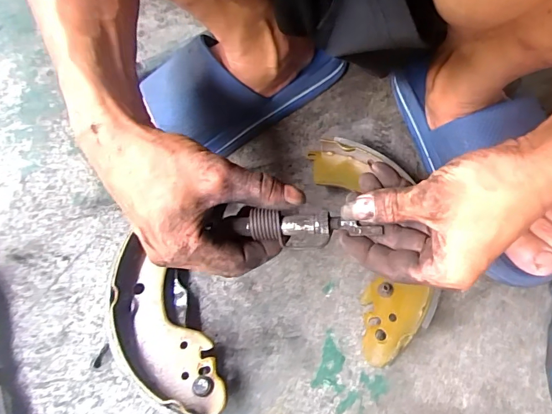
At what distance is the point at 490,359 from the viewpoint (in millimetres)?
331

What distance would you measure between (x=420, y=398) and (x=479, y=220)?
0.172 metres

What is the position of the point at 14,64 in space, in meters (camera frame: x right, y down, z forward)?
(-0.337, -0.191, 0.596)

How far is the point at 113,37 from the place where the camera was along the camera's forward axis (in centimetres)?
31.6

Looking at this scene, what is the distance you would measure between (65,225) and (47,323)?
9.7 centimetres

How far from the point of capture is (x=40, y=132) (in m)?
0.525

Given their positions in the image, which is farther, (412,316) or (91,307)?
(91,307)

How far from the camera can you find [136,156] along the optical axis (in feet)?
0.913

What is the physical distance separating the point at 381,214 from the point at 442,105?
0.151m

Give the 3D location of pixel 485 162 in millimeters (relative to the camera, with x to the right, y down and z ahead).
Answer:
(125, -26, 233)

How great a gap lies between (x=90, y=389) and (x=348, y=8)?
14.05 inches

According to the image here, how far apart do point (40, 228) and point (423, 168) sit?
0.396 metres

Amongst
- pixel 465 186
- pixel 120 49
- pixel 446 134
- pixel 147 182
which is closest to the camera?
pixel 465 186

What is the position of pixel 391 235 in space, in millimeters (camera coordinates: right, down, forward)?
(83, 19, 289)

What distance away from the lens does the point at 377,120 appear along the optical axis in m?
0.462

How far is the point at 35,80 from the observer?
57.3cm

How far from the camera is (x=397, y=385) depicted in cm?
33.7

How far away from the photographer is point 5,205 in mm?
485

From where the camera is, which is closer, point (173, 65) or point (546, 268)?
point (546, 268)

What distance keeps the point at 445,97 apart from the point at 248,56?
7.37 inches

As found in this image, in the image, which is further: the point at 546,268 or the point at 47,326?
the point at 47,326

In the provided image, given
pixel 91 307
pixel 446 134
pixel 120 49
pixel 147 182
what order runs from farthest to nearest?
1. pixel 91 307
2. pixel 446 134
3. pixel 120 49
4. pixel 147 182

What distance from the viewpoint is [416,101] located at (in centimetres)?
43.0
